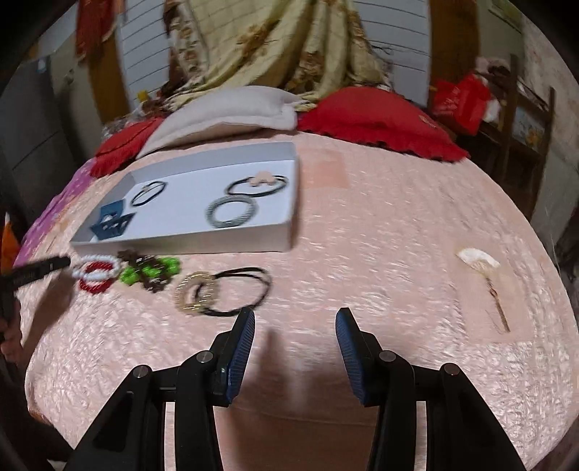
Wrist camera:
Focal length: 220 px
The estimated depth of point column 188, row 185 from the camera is 31.3cm.
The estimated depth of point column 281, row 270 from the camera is 19.1cm.
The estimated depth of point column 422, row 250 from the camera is 19.4cm.
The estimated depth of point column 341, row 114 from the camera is 40.6cm.
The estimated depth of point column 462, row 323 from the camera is 13.8cm.
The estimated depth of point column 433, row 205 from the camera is 24.3cm.
